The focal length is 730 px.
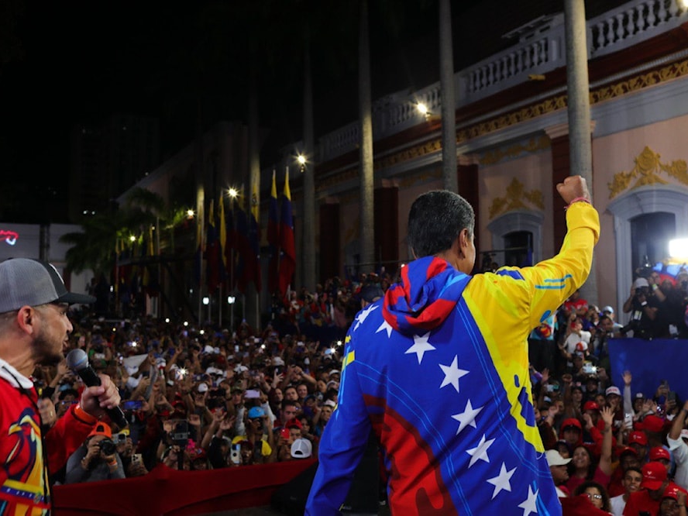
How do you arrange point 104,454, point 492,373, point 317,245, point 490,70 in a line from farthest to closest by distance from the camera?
point 317,245, point 490,70, point 104,454, point 492,373

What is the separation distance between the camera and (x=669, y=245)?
13.0 meters

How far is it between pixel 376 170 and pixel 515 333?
21954 millimetres

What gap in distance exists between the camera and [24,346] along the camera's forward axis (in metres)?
2.42

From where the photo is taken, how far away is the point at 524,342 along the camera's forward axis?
242 cm

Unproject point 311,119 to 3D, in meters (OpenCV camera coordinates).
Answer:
(-1.11, -4.78, 25.36)

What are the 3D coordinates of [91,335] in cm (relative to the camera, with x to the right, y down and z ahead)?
(-654, 201, 1910)

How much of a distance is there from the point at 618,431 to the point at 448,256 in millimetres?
7119

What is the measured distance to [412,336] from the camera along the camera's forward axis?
240 centimetres

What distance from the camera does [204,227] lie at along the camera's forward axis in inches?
1360

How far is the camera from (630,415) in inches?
348

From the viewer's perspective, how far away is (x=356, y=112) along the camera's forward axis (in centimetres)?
2904

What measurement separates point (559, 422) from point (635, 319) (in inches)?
108

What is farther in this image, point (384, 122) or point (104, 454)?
point (384, 122)

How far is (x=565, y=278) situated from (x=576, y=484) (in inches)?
213

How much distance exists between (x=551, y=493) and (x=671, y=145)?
13.6 metres

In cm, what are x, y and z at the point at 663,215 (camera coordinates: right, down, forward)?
(644, -85, 1460)

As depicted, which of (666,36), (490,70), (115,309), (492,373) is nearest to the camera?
(492,373)

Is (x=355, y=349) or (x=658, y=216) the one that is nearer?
(x=355, y=349)

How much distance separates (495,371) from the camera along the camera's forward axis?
92.0 inches

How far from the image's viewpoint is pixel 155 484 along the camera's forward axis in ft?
19.3

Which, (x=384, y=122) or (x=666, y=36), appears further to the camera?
(x=384, y=122)

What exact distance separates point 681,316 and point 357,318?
9060mm
